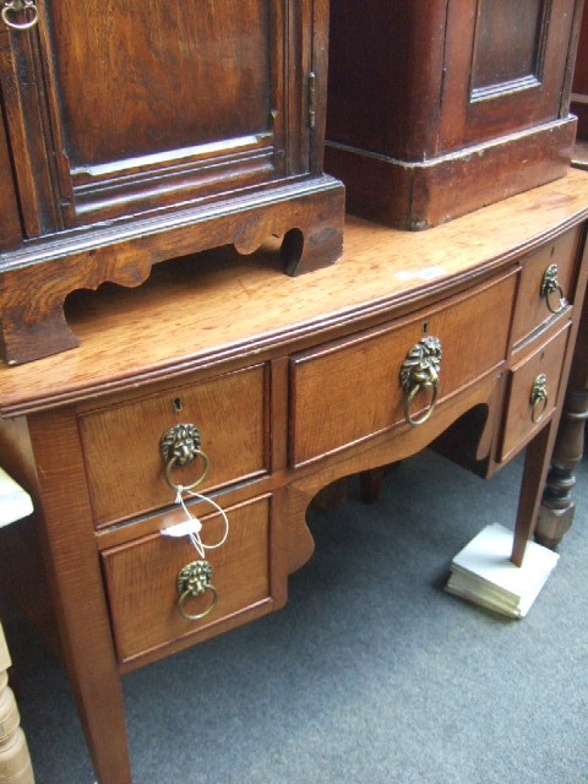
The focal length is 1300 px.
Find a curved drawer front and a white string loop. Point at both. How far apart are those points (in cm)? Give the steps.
Curved drawer front: at (376, 361), depth ≈ 179.5 cm
White string loop: at (196, 520), depth ≈ 171.6 cm
Offset across the image ≈ 32.0 cm
Depth offset = 179.5 − 171.6 = 7.9 cm
Total distance = √(offset across the image² + depth offset²) = √(32.0² + 7.9²) = 33.0 cm
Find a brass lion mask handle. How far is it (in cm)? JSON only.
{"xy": [420, 376], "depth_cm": 183.5}
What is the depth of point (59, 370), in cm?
155.8
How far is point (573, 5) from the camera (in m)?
2.046
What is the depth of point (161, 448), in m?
1.646
